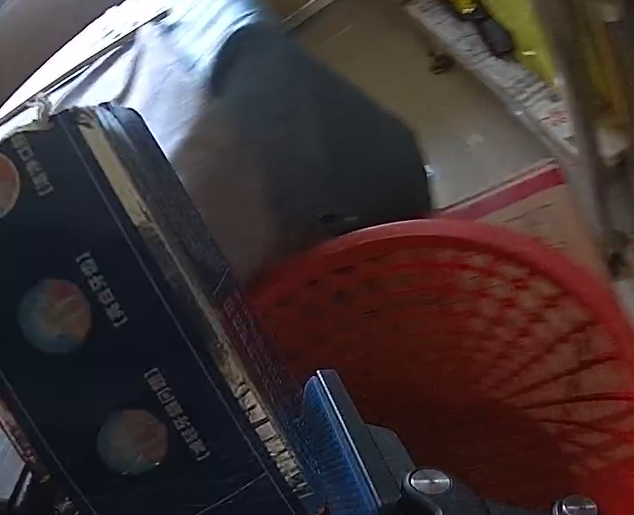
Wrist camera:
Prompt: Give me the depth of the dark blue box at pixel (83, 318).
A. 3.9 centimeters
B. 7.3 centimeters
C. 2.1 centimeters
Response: B

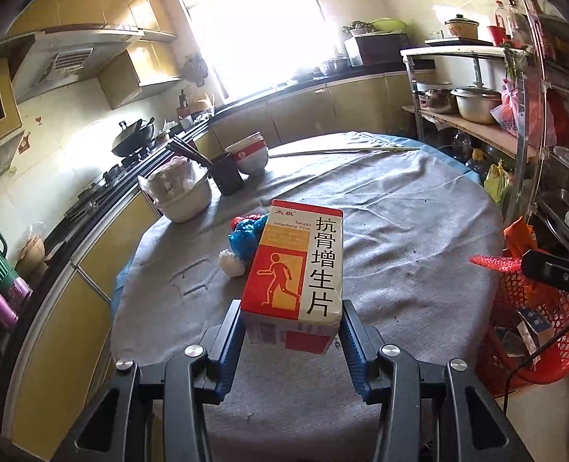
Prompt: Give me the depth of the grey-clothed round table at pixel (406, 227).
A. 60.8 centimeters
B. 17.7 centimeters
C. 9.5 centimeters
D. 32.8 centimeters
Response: D

